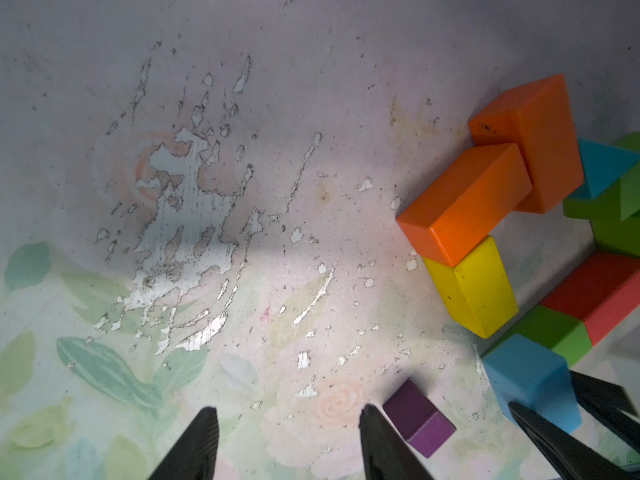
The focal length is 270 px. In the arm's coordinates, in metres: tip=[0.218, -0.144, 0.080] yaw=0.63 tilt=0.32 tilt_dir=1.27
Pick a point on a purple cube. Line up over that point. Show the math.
Purple cube: at (419, 420)
Spot straight below the gripper: (261, 310)
Offset right in the image ≈ 0.097 m
Offset up in the image ≈ -0.074 m
Image right, in the arm's axes = (cos(yaw), sin(yaw)) = (cos(0.63), sin(0.63)) = (0.808, 0.589)
Image up, in the arm's axes = (-sin(yaw), cos(yaw)) = (-0.589, 0.808)
Move = offset right * image right + offset up * image up = 0.097 * (0.808, 0.589) + (-0.074) * (-0.589, 0.808) = (0.122, -0.003) m
Goal = tip + move = (0.218, -0.144) + (0.122, -0.003) = (0.340, -0.147) m
Distance to move = sqrt(0.122^2 + (-0.003)^2) = 0.122 m
Lined up before moving (within 0.02 m)? 0.122 >= 0.02, so no
